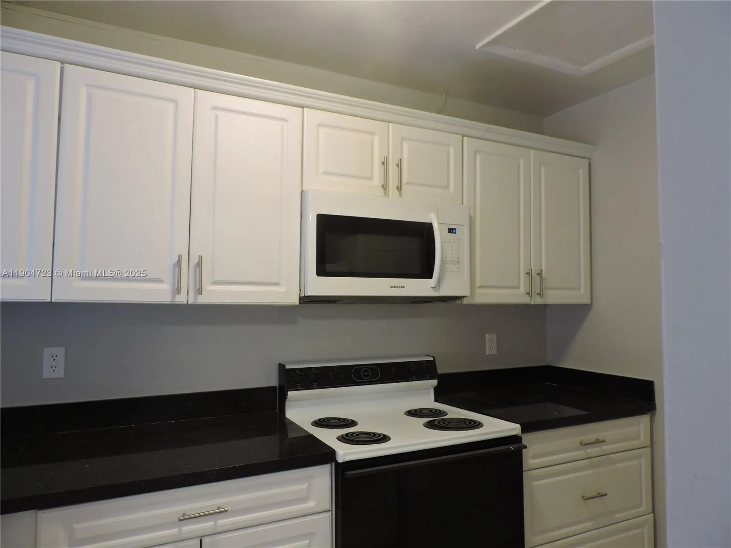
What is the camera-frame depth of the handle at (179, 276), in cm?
170.9
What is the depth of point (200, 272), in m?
1.732
